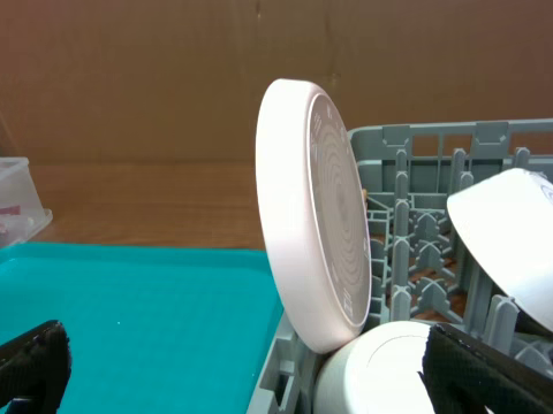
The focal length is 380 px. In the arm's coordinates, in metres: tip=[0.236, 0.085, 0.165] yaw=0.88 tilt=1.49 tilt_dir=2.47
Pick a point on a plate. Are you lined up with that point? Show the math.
Plate: pixel (312, 219)
Going straight down, the gripper lands: below the image
Offset right in the image: about 0.029 m
Offset up in the image: about 0.091 m
Image right, in the arm's axes = (cos(yaw), sin(yaw)) = (cos(0.88), sin(0.88)) = (0.637, 0.771)
Image up, in the arm's axes = (-sin(yaw), cos(yaw)) = (-0.771, 0.637)
Move = offset right * image right + offset up * image up = 0.029 * (0.637, 0.771) + 0.091 * (-0.771, 0.637) = (-0.052, 0.080) m
Target = tip + move = (0.236, 0.085) + (-0.052, 0.080) = (0.184, 0.165) m
Distance to move = sqrt((-0.052)^2 + 0.080^2) = 0.095 m
Lined up (within 0.02 m)? 0.095 >= 0.02, so no
